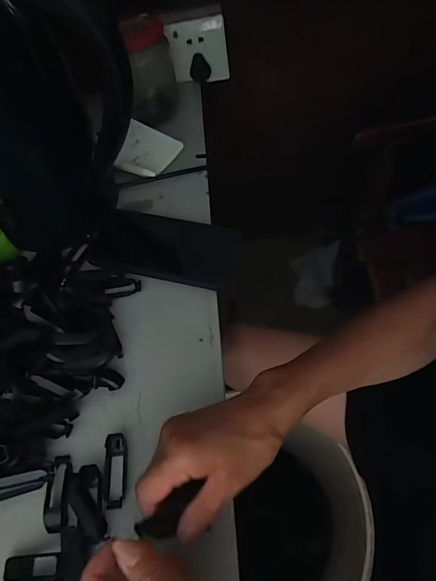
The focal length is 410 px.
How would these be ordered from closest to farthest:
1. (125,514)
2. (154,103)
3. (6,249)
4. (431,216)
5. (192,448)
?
(192,448), (125,514), (6,249), (154,103), (431,216)

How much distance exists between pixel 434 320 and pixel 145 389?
0.261m

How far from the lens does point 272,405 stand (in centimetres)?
29.7

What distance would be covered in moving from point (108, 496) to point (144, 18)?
50.4 cm

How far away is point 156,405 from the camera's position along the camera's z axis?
1.200 ft

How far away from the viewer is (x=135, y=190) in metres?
0.501

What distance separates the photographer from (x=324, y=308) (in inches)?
38.72

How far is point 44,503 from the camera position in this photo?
326mm

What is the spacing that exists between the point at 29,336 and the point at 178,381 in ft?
0.466

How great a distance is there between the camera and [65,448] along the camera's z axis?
1.147ft

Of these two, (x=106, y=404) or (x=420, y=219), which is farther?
(x=420, y=219)

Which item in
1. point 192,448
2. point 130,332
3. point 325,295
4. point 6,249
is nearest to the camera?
point 192,448

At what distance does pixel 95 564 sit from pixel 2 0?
386 mm

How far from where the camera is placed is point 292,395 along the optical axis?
0.303 metres

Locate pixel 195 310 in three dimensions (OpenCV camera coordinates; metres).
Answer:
(-0.023, 0.021, 0.408)

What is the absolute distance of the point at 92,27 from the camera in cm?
31.1

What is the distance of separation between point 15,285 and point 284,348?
0.305m

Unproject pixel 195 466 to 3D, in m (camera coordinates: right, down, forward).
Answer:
(-0.015, 0.116, 0.268)

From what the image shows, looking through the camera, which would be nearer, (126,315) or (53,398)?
(53,398)

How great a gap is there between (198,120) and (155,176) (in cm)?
13.5

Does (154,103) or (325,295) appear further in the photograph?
(325,295)

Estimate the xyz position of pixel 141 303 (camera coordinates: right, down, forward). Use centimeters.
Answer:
(-7.8, 1.3, 41.8)

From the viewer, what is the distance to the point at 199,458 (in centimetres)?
26.8
